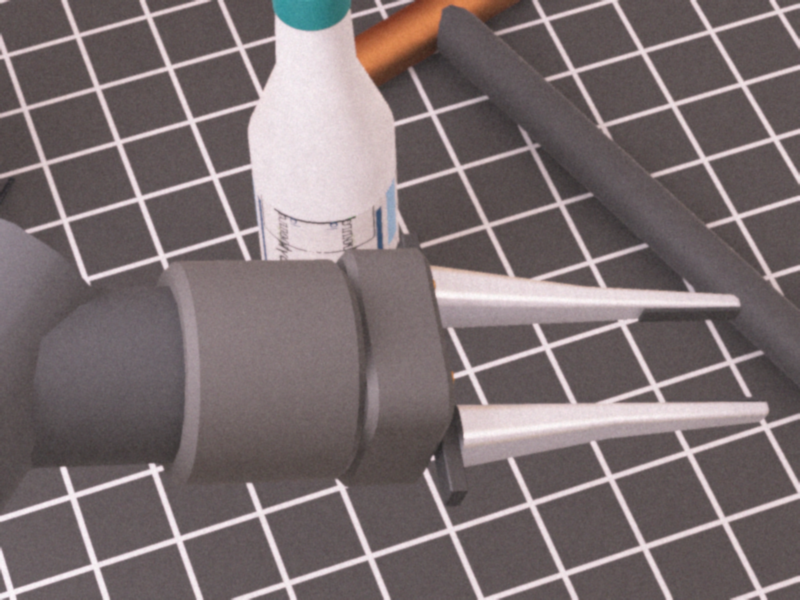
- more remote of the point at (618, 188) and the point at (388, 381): point at (618, 188)
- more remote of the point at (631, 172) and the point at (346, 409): point at (631, 172)
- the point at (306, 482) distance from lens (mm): 1049
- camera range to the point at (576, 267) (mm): 1114
